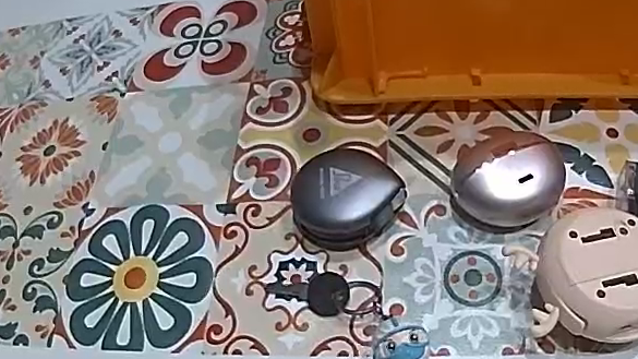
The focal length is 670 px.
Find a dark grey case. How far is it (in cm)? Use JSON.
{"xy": [347, 198], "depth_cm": 34.2}
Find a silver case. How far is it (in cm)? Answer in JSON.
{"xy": [507, 179], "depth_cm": 34.2}
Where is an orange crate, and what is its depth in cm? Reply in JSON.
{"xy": [549, 7], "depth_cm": 34.6}
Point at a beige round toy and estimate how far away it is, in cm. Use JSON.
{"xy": [609, 279], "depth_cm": 29.9}
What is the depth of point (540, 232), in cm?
35.7
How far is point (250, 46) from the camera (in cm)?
45.1
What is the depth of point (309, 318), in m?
0.337
